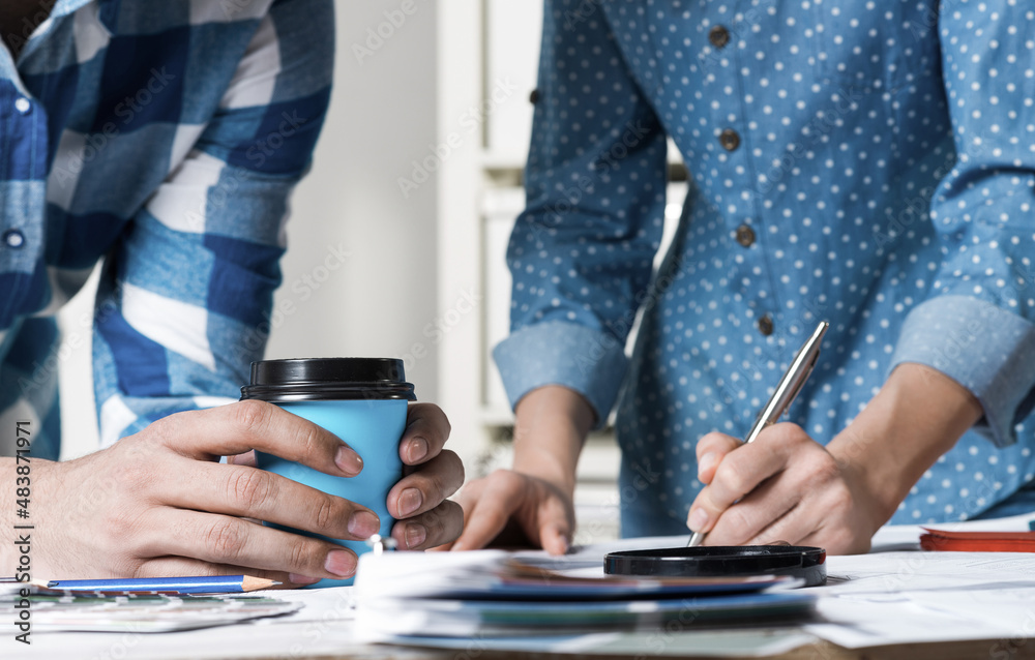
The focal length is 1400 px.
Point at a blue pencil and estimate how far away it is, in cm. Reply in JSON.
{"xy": [169, 583], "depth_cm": 68.2}
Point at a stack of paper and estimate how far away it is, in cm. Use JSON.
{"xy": [549, 597], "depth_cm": 54.4}
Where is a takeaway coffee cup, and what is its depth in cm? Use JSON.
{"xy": [345, 416], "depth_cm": 69.2}
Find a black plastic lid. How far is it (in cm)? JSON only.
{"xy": [721, 562], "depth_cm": 66.6}
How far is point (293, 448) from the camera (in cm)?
68.4
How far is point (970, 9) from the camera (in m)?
1.02
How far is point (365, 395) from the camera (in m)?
0.70
